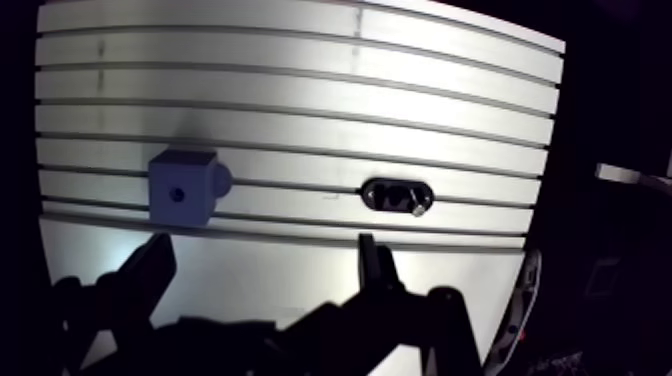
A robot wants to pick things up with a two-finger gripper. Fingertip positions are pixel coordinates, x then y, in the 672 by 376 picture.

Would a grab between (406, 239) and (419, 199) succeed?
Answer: No

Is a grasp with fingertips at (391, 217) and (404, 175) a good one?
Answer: Yes

